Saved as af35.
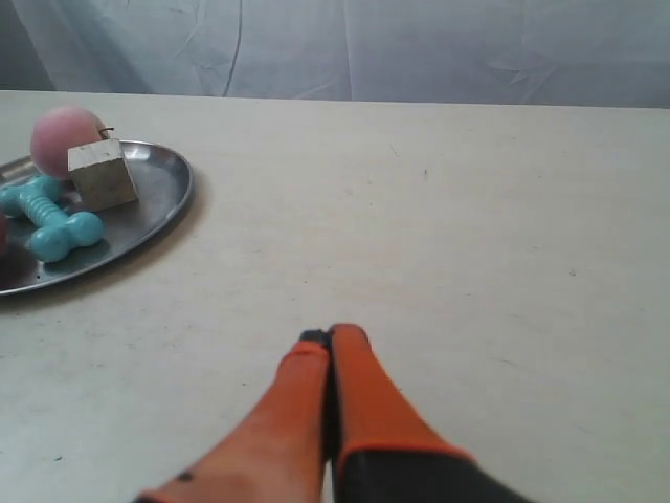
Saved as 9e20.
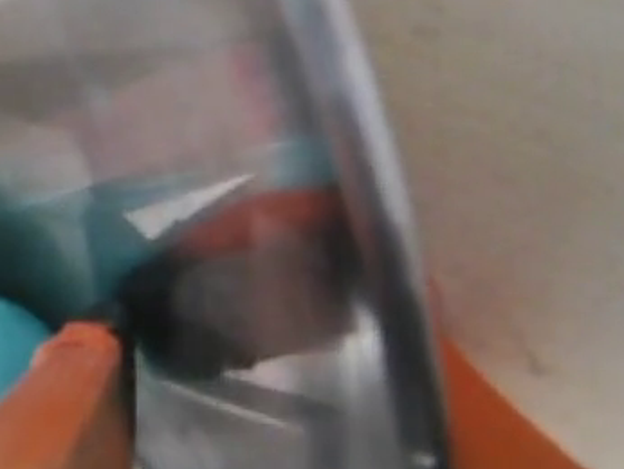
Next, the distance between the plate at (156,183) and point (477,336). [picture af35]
36.6 centimetres
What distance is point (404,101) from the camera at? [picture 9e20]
10.9 centimetres
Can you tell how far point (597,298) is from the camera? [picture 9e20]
10.8 centimetres
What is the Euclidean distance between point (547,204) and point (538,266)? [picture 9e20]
0.8 centimetres
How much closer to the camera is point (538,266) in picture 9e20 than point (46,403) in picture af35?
22.0 centimetres
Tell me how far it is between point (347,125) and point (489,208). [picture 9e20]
2.2 centimetres
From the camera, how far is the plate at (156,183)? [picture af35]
54.5 centimetres
